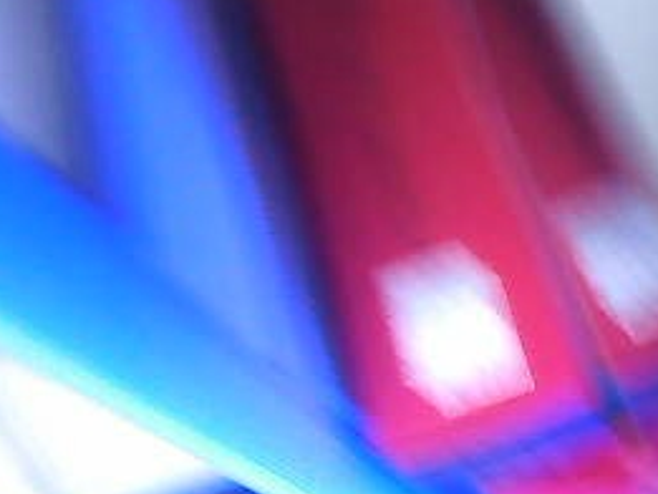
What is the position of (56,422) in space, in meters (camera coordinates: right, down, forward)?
(-0.117, 0.077, 0.530)

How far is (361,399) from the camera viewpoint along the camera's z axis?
57.3 centimetres

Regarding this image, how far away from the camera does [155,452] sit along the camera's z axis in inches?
20.05

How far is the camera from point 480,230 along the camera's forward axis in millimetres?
588

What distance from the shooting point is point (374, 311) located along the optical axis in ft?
1.94

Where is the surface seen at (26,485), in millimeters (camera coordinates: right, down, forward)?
(-127, 102, 521)

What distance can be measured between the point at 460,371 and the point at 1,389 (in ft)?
0.68

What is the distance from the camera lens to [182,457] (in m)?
0.50

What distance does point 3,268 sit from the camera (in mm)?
294

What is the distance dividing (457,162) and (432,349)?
0.333 ft

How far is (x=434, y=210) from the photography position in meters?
0.60

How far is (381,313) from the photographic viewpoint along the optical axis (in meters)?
0.59

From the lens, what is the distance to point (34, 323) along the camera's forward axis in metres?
0.30

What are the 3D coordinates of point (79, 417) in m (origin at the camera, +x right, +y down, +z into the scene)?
(-0.107, 0.075, 0.528)
